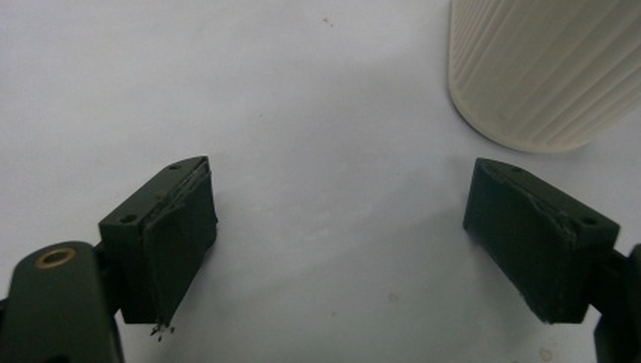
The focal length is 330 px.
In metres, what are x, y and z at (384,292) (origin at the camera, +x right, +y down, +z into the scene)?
(0.019, 0.033, 0.097)

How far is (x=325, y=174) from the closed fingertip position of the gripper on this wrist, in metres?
0.009

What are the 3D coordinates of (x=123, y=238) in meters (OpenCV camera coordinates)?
(-0.037, 0.011, 0.061)

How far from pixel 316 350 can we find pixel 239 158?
2.58 inches

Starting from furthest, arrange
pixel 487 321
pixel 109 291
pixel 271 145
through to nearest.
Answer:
pixel 271 145
pixel 487 321
pixel 109 291

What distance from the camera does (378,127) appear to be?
12.0 centimetres

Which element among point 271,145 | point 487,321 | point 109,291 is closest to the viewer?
point 109,291

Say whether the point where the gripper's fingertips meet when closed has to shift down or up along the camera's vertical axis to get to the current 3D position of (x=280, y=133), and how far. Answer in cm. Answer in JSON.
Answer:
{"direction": "up", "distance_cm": 1.9}

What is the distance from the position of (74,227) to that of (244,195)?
2.13 inches

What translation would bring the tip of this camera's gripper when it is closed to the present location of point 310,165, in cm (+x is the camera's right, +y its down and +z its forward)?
(-1.3, -0.8, 0.2)

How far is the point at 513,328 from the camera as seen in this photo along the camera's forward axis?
3.65 inches

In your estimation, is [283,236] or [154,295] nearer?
[154,295]

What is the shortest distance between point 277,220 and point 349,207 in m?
0.024

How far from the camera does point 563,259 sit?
0.063m

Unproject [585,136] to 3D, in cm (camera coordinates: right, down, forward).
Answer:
(8.8, -1.5, 10.8)

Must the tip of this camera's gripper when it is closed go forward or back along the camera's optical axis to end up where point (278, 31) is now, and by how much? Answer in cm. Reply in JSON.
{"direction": "forward", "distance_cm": 2.8}

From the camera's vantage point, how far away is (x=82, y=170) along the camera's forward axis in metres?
0.112

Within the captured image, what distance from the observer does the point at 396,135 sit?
0.389ft

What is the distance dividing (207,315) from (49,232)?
5.9 centimetres

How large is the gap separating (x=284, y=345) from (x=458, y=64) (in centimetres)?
11.0

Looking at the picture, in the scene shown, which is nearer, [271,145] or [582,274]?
[582,274]

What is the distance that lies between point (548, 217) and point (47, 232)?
0.452 ft

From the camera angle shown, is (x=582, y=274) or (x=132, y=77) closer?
(x=582, y=274)

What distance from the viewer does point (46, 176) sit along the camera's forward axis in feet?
0.363

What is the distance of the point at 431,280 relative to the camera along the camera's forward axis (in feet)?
0.321

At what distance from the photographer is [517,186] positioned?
75 mm

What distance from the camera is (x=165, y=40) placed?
0.450 feet
